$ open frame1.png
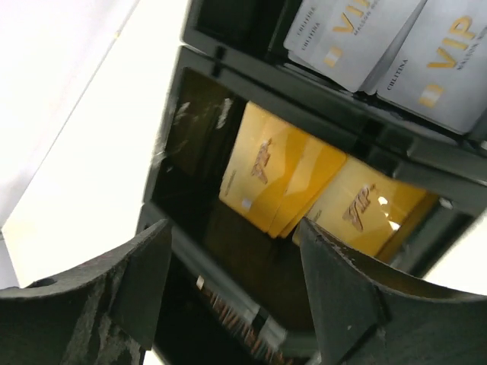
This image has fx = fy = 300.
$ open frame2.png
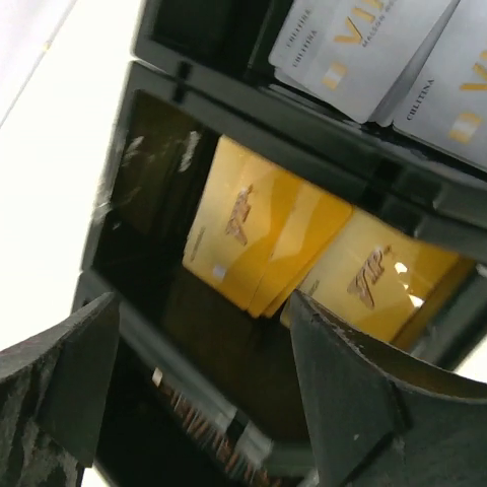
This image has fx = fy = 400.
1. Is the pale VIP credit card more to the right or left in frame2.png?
Right
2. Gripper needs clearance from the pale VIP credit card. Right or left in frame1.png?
Left
